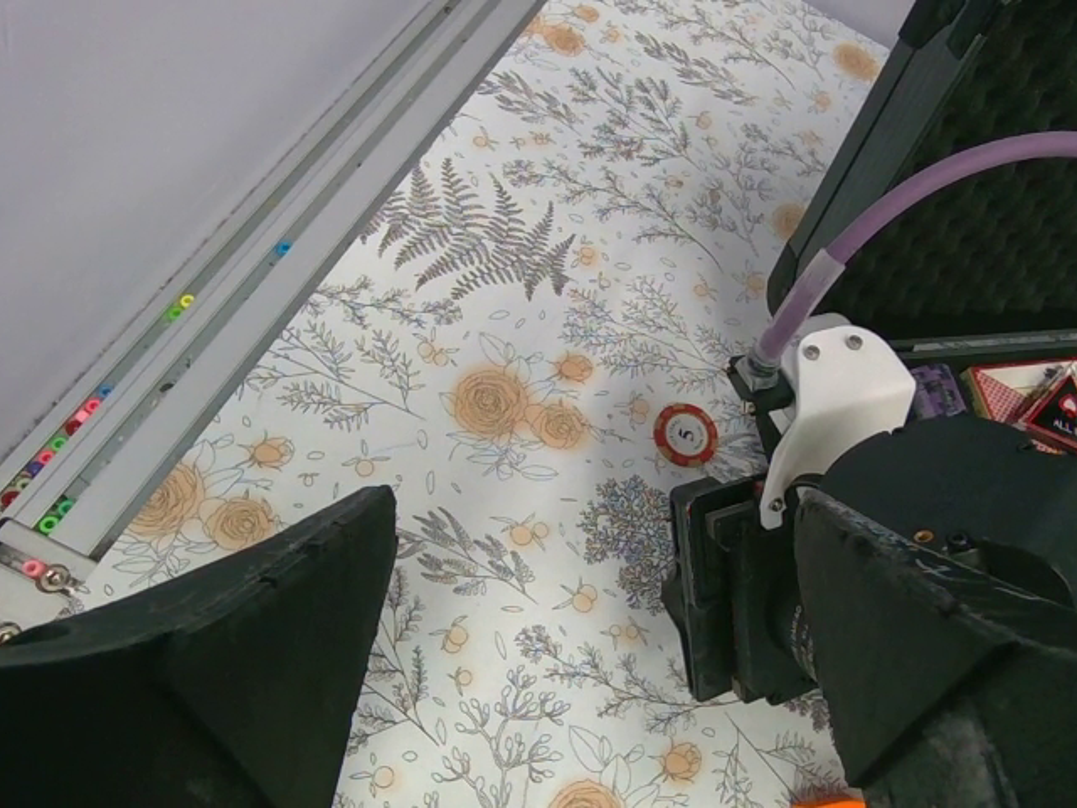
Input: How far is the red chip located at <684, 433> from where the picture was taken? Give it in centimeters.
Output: 43.1
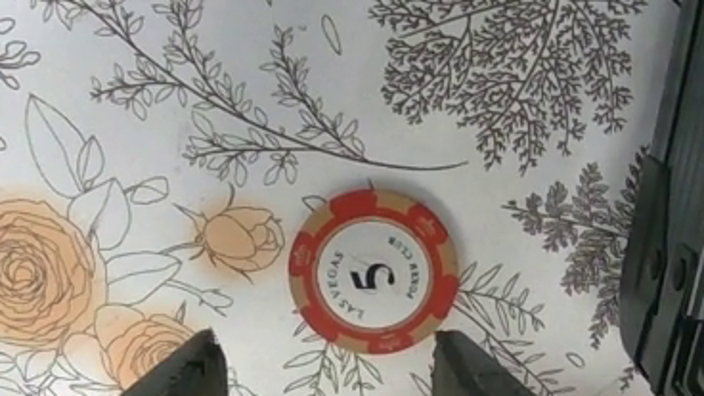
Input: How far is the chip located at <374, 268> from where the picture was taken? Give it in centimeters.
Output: 19.7
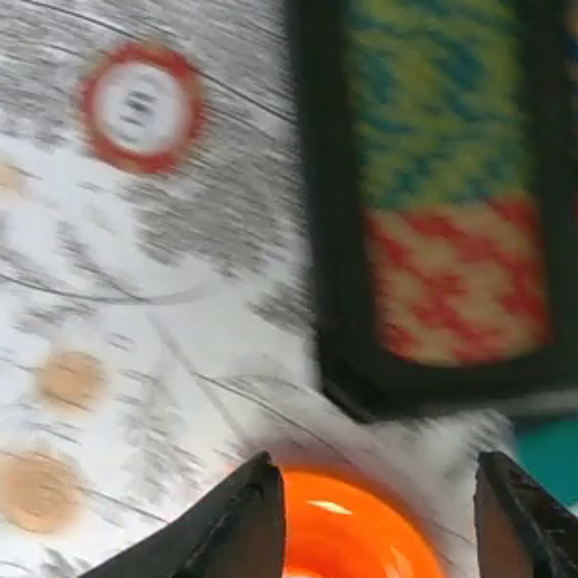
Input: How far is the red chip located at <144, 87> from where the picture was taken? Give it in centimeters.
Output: 25.5
